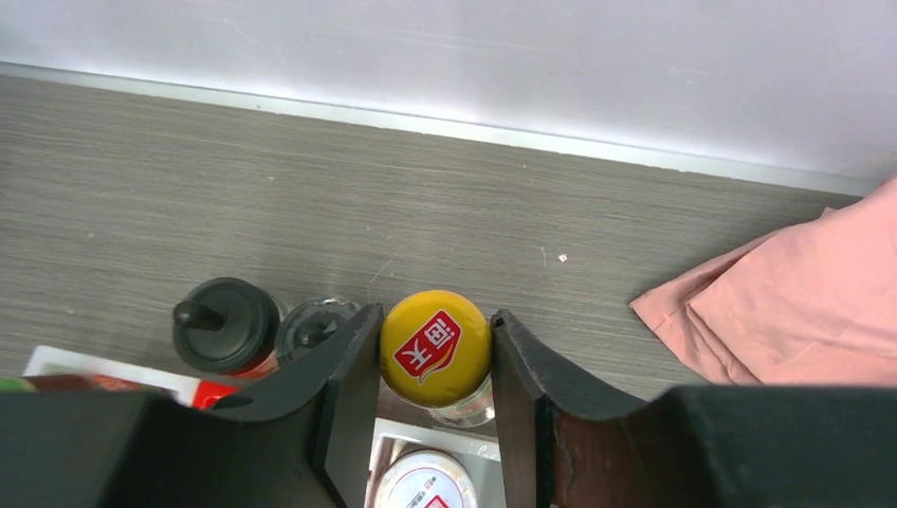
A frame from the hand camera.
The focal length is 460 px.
### Confirm or deny: the round black lid seen at (225,316) is wider than 0.1 m. Answer yes or no.
no

### What's the z-distance of the round black lid seen at (225,316) from the camera?
~0.288 m

